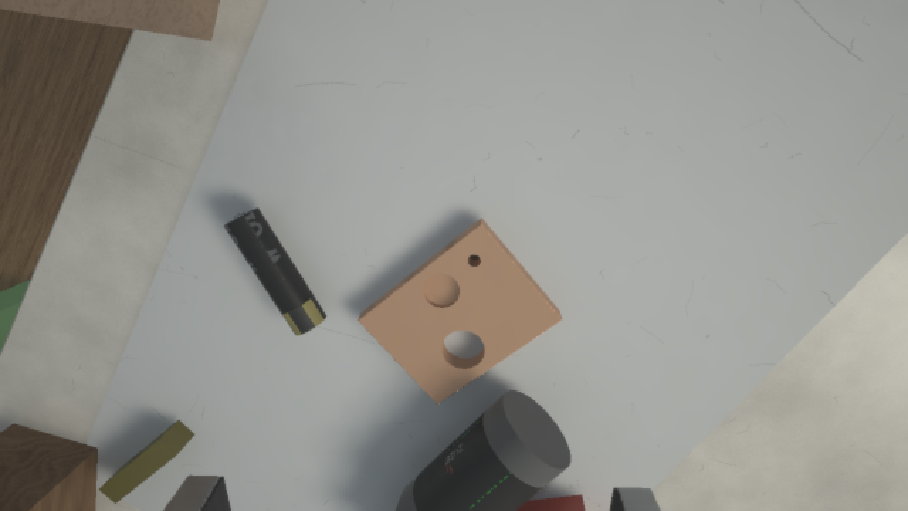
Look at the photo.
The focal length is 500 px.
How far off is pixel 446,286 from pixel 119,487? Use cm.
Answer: 23.4 centimetres
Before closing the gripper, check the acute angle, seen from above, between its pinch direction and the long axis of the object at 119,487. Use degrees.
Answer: 41°
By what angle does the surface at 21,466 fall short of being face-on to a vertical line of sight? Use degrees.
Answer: 90°
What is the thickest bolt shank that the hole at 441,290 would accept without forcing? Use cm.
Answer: 1.8 centimetres
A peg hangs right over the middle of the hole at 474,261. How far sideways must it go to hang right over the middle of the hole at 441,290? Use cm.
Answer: 2.3 centimetres
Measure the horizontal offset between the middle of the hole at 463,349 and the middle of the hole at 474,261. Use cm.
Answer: 4.8 centimetres
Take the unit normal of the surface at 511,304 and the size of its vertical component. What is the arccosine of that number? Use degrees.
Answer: 0°
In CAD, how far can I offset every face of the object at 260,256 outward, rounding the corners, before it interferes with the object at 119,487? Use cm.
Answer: 10.7 centimetres
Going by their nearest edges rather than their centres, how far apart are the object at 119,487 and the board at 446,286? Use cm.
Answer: 13.8 centimetres
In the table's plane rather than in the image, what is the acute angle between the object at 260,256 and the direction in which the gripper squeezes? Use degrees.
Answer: 62°
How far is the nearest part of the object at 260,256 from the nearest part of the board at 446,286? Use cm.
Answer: 1.7 centimetres
